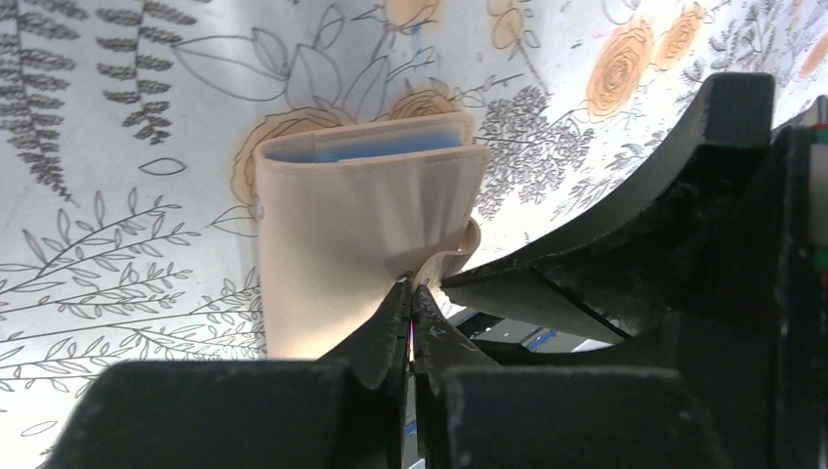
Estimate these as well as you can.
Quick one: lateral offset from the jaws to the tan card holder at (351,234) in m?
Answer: left 0.017 m
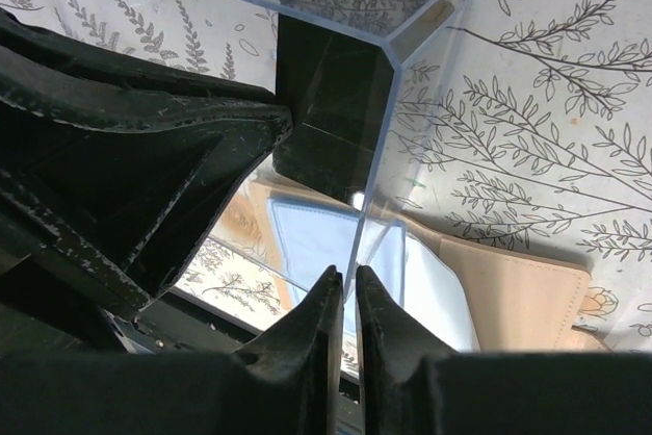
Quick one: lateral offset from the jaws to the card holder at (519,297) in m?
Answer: right 0.073 m
